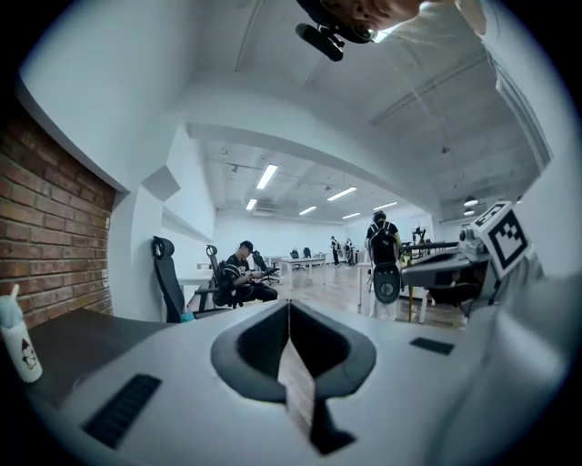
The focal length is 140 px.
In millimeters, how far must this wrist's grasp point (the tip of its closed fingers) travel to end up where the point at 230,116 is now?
1517

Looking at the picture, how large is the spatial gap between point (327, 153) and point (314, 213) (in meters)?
3.447

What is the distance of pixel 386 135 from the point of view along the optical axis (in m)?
2.225

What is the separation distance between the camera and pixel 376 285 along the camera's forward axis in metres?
1.373

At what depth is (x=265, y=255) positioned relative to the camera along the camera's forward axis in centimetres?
468.6

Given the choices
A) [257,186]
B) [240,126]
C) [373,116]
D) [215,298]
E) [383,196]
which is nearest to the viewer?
[240,126]

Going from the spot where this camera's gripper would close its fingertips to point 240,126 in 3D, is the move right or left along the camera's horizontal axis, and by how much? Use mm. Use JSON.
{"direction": "left", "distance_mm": 451}

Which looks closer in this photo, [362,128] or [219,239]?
[362,128]

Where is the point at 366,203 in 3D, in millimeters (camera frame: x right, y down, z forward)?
(2690, -1032, 4434)

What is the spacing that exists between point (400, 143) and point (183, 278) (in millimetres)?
4800

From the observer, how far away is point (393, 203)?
435.3cm

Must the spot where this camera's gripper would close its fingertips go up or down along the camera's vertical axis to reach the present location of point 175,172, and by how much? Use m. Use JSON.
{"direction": "up", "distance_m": 0.517}

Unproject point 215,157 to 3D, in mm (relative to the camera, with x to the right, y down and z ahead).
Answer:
(-1592, -1609, 2529)

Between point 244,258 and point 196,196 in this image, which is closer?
point 244,258

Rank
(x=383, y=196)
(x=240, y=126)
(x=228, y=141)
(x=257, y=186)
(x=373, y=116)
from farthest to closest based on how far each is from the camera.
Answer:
(x=383, y=196) → (x=257, y=186) → (x=373, y=116) → (x=228, y=141) → (x=240, y=126)

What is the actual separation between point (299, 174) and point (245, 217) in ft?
7.927

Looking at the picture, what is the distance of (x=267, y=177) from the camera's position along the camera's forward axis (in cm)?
310.5

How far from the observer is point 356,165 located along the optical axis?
162.7cm

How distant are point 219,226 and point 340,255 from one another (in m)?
4.402

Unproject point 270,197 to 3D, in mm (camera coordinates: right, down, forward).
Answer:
(-670, -1223, 4598)

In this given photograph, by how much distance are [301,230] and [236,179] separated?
9.443ft

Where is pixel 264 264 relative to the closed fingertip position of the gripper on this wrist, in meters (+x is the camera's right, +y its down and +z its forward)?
(-0.743, 0.855, 3.689)

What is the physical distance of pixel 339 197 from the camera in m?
4.265

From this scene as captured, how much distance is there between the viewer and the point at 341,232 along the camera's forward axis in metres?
5.188

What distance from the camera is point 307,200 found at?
4524 millimetres

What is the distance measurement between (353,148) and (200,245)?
391.4 cm

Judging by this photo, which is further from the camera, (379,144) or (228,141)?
(379,144)
